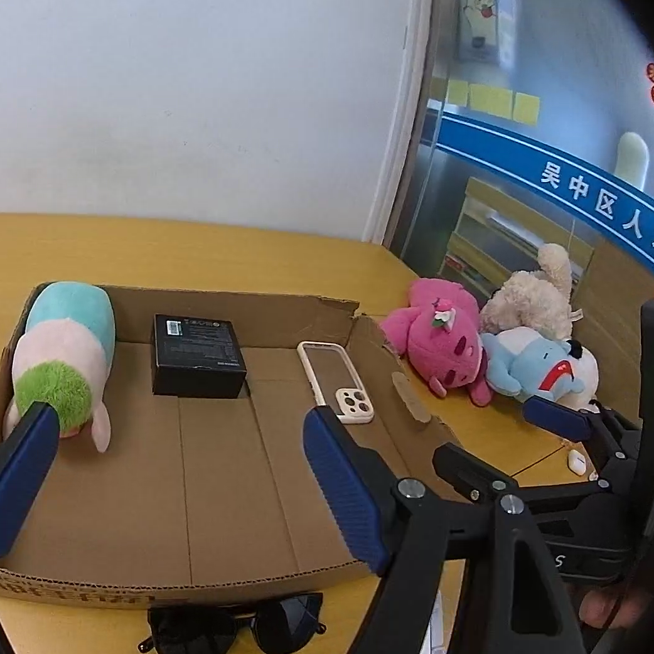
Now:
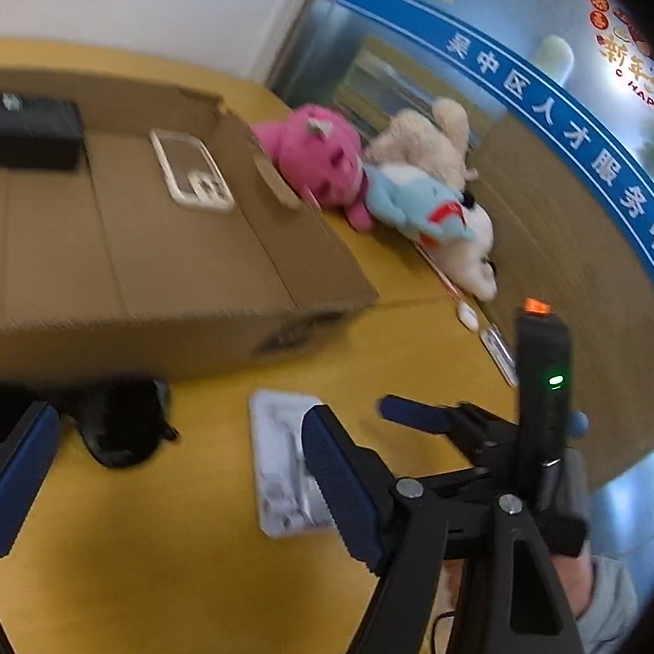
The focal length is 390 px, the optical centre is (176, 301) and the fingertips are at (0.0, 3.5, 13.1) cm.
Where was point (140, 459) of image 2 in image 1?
[296, 648]
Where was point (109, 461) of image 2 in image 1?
[271, 650]
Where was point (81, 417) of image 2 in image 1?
[253, 622]
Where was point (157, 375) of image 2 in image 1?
[313, 589]
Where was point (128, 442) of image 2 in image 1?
[288, 636]
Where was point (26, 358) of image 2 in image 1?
[223, 595]
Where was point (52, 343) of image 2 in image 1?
[247, 588]
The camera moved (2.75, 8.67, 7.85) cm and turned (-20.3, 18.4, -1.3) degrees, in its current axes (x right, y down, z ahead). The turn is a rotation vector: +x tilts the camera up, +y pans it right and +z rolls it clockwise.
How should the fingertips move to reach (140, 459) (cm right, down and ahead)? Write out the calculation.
Match in image 1: (296, 648)
Lens distortion: too large to triangulate
Estimated depth ≈ 22.3 cm
Right of the camera ≈ -2.2 cm
Down from the camera ≈ 9.6 cm
Offset = (right, down, depth) − fingertips = (-2.2, 9.6, 22.3) − (0.0, 3.5, 13.1) = (-2.2, 6.1, 9.2) cm
Would closing now pinch that exact spot? no
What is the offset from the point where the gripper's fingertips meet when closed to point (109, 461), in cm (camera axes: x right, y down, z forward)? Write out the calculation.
Match in image 1: (271, 650)
Lens distortion: too large to triangulate
Estimated depth ≈ 21.4 cm
Right of the camera ≈ -4.0 cm
Down from the camera ≈ 9.4 cm
Offset = (right, down, depth) − fingertips = (-4.0, 9.4, 21.4) − (0.0, 3.5, 13.1) = (-4.0, 5.9, 8.3) cm
Would closing now pinch that exact spot? no
